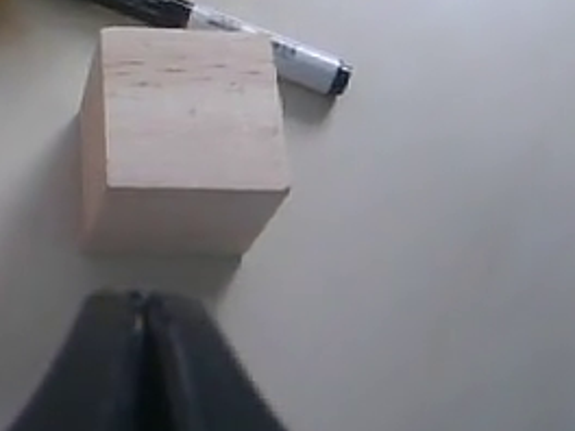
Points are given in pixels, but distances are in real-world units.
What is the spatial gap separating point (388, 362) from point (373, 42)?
0.135 meters

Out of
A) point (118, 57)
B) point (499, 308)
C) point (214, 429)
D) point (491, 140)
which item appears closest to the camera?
point (214, 429)

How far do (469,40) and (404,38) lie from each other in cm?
2.9

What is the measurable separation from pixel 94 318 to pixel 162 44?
259 millimetres

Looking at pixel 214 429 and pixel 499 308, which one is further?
pixel 499 308

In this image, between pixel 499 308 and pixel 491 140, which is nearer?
pixel 499 308

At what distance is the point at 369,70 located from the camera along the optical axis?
44.6cm

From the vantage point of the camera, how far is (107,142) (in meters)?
0.336

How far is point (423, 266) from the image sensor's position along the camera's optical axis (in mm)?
416

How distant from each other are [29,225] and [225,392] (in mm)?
297

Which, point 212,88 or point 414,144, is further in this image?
point 414,144

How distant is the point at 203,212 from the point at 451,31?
0.166 metres

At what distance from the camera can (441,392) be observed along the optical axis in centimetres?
39.8

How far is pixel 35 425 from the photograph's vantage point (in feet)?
0.287

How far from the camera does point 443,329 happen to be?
0.408 m

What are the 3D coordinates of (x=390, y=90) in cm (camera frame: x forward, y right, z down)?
(44.5, 4.2, -5.1)

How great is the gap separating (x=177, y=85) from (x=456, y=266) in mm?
134

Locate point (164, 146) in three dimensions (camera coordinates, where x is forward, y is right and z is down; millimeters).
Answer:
(341, -39, -22)

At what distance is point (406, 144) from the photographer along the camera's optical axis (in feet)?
1.431

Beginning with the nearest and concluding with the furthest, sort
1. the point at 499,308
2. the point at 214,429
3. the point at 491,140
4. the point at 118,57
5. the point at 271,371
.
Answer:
the point at 214,429 → the point at 118,57 → the point at 271,371 → the point at 499,308 → the point at 491,140

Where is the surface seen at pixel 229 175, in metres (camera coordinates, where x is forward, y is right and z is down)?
(0.343, -0.018, -0.013)

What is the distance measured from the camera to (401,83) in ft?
1.470

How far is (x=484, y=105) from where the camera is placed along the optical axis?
1.490 feet
